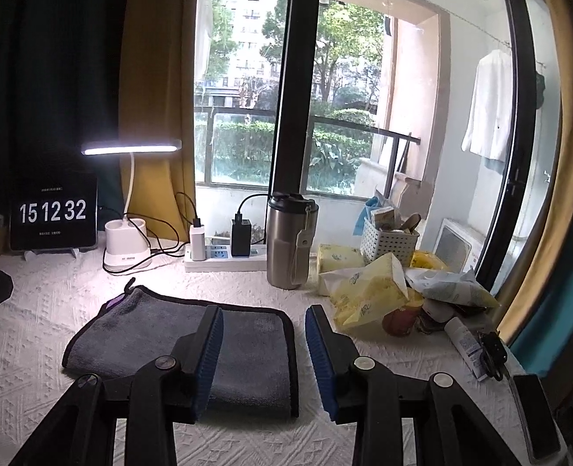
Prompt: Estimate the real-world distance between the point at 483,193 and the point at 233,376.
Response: Around 253.1 cm.

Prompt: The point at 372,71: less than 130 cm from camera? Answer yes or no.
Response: No

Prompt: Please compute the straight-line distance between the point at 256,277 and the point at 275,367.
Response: Close to 23.2 cm.

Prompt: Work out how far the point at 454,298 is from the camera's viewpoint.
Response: Looks like 38.6 cm.

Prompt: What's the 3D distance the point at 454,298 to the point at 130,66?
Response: Looks like 71.9 cm.

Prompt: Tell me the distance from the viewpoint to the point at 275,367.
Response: Around 29.7 cm.

